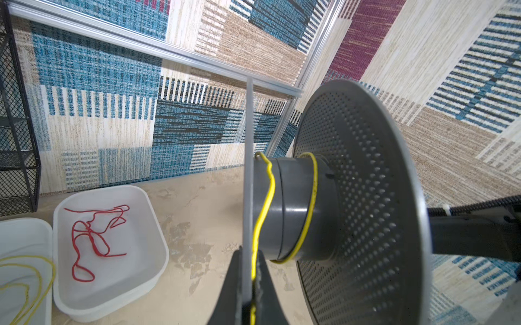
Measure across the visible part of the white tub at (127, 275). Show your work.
Actual span ≈ 24.7 cm
Edges: (81, 192), (122, 306)
Apparent span = √((122 − 81)² + (306 − 192)²) = 121 px
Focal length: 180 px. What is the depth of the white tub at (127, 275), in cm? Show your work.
Depth = focal length × actual span ÷ apparent span = 180 × 24.7 ÷ 121 = 36.7 cm
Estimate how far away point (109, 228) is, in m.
0.425
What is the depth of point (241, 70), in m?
0.540
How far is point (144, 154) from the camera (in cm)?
56.5
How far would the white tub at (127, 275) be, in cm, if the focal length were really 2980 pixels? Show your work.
Depth = focal length × actual span ÷ apparent span = 2980 × 24.7 ÷ 121 = 608.3 cm
